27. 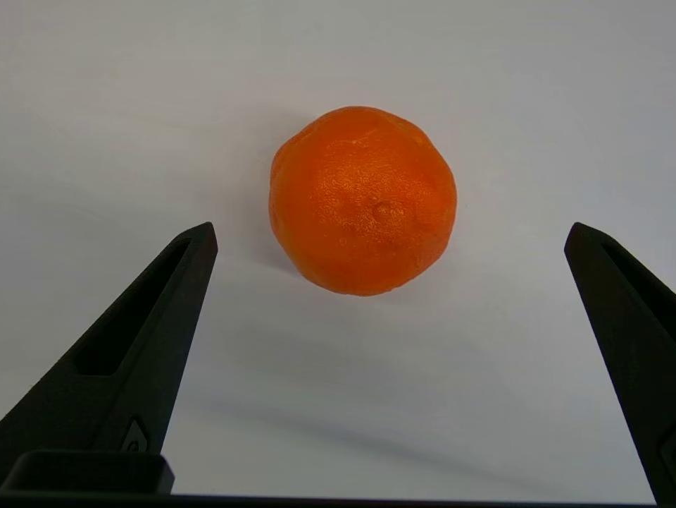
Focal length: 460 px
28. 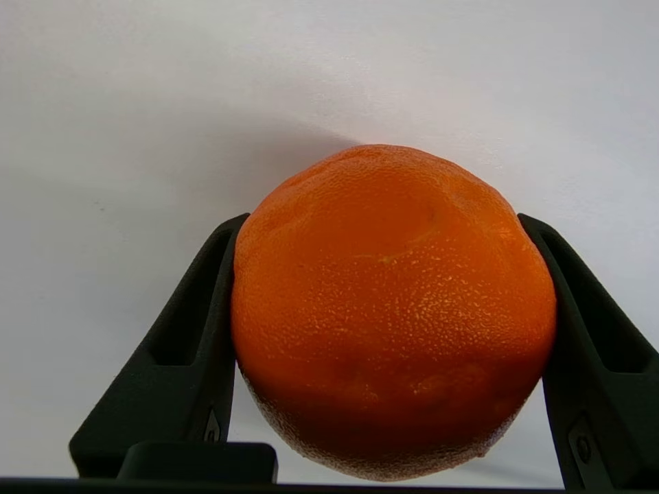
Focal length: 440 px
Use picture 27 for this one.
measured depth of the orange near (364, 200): 14.2 centimeters
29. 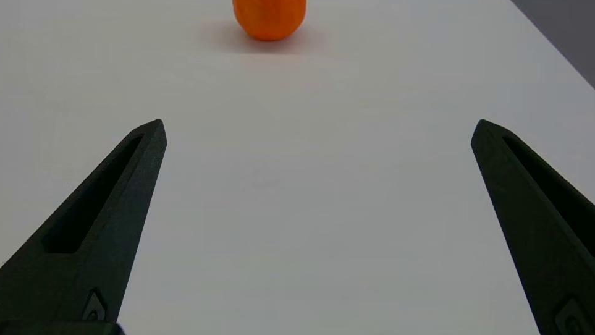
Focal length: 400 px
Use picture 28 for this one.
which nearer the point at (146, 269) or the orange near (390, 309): the orange near (390, 309)
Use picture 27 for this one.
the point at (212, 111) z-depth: 22.7 centimeters
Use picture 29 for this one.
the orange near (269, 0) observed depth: 35.9 centimeters
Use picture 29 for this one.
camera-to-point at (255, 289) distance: 21.4 centimeters
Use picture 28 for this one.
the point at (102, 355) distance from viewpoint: 16.6 centimeters
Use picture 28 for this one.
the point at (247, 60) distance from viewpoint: 15.0 centimeters
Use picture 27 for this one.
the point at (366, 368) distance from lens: 24.5 centimeters
